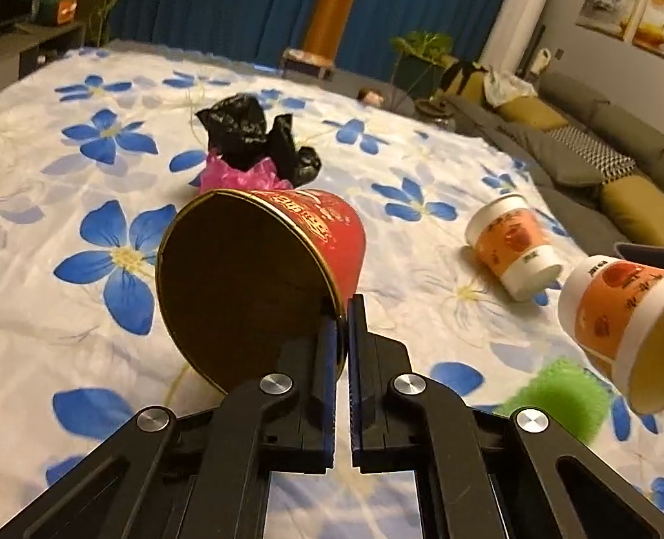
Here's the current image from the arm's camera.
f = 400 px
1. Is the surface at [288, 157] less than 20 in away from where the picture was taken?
Yes
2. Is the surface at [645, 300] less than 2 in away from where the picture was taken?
No
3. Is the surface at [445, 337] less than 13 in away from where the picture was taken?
Yes
